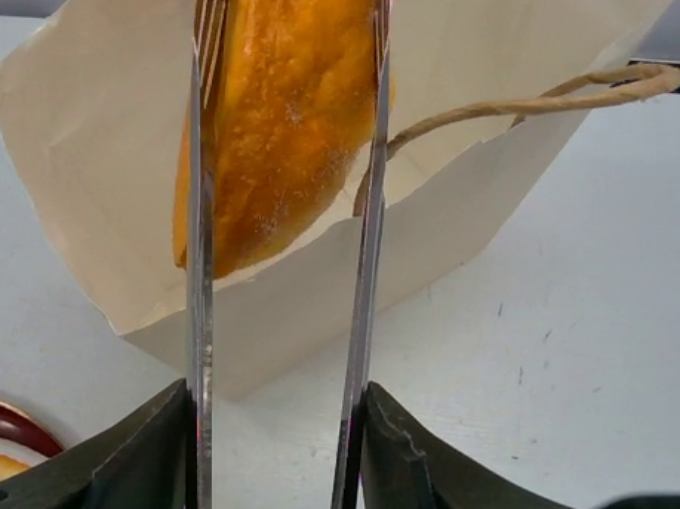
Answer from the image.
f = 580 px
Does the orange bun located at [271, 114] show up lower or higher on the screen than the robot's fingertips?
Higher.

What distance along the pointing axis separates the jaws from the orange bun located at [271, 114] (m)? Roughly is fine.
Roughly 0.06m.

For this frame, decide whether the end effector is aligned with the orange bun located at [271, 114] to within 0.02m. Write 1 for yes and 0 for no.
0

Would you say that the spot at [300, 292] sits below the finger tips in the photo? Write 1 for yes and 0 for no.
0.

